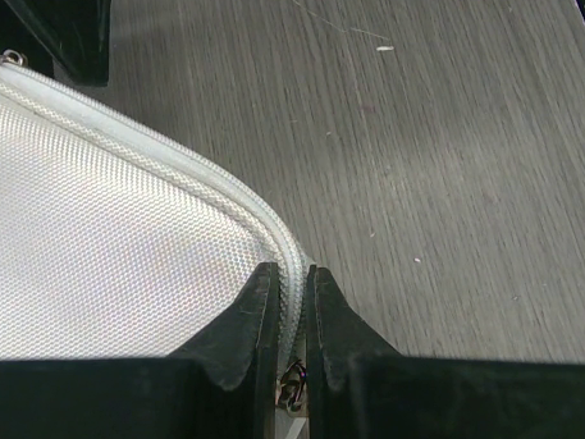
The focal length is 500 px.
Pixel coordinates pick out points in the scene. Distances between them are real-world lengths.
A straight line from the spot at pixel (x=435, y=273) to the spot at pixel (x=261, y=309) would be 13.8 centimeters long.
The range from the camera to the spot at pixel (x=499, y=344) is 21.2 centimeters.
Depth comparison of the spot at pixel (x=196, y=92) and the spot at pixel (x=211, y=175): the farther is the spot at pixel (x=196, y=92).
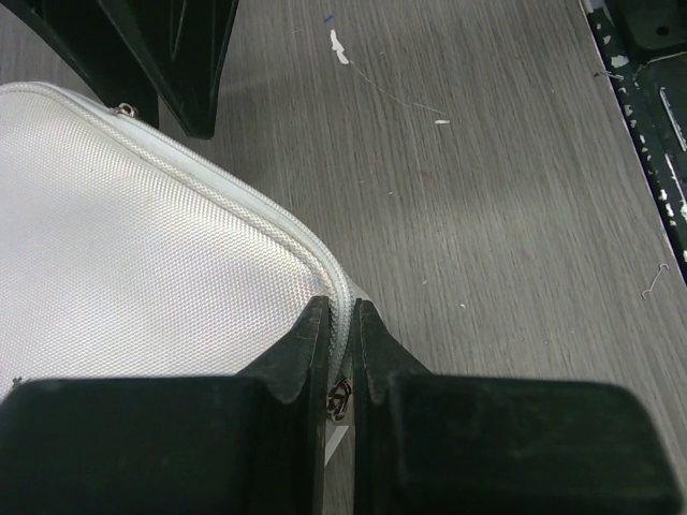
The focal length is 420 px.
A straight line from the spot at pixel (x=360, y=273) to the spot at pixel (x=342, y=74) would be 13.5 centimeters long.
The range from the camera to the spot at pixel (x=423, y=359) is 22.0 centimeters.
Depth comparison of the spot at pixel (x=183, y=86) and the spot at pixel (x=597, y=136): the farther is the spot at pixel (x=597, y=136).
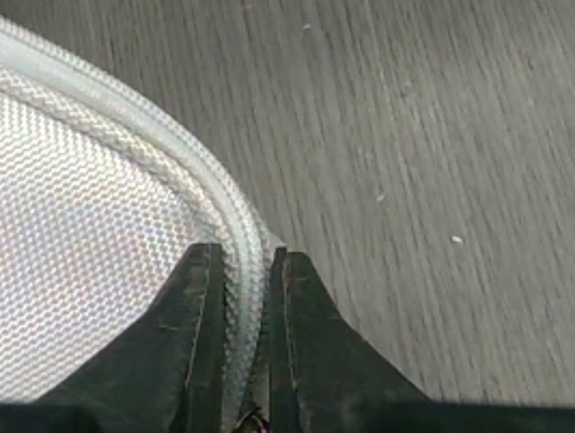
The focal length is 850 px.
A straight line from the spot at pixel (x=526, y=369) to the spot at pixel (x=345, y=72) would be 9.5 centimeters long.
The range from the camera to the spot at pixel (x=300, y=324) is 10.6 centimeters.
